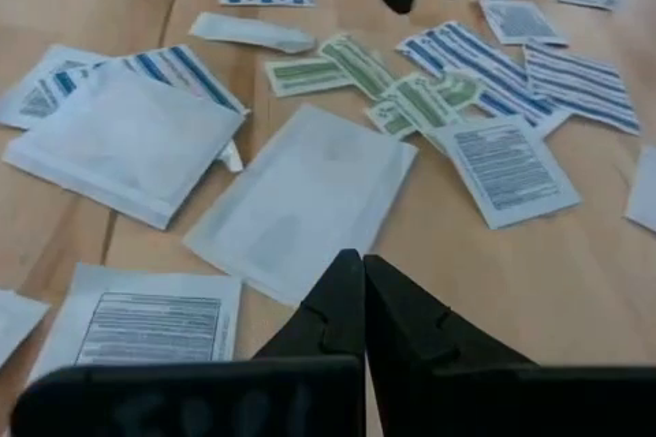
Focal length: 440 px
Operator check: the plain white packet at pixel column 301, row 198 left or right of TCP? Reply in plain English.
Relative to my fingers, the plain white packet at pixel column 301, row 198 is on my left.
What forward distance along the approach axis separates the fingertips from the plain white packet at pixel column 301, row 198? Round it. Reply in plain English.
For the fingertips to be even with the plain white packet at pixel column 301, row 198, the arm must advance 5 centimetres.
